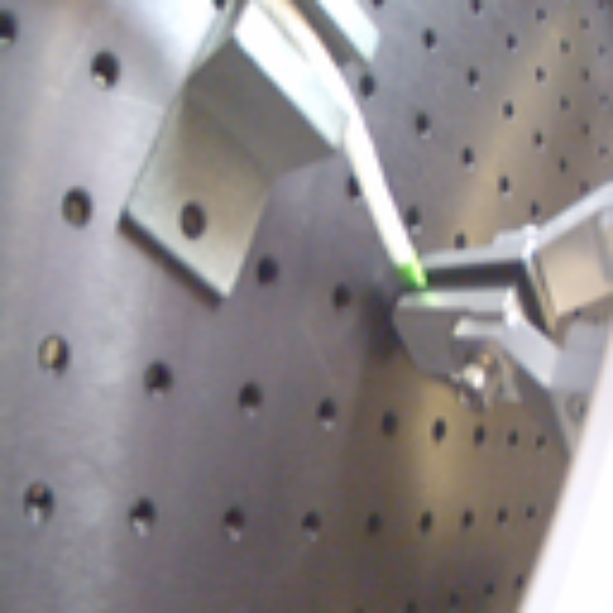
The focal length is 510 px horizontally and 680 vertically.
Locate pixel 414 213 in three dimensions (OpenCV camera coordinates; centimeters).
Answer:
(3.4, -2.4, 16.1)

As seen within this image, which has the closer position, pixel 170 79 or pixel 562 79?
pixel 170 79

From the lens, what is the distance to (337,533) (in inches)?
5.63

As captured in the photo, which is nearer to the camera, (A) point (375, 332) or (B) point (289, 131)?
(B) point (289, 131)

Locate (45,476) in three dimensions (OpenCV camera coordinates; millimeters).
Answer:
(-58, 27, 97)

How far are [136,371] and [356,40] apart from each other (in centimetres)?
7.5

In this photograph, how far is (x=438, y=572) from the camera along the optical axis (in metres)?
0.170

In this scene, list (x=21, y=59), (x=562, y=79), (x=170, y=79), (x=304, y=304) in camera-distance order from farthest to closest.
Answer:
(x=562, y=79)
(x=304, y=304)
(x=170, y=79)
(x=21, y=59)

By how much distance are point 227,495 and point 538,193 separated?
0.163 meters

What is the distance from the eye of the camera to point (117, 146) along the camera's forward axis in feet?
0.343

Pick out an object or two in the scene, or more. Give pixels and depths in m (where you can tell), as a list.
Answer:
- fixture (246, 131): 0.114 m
- cable (390, 227)

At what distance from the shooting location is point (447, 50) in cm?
16.7

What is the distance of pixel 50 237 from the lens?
0.097m

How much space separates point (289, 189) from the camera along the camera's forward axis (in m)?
0.131

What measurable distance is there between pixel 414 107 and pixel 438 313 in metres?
0.062

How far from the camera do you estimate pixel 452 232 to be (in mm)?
169

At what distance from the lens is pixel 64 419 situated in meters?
0.099
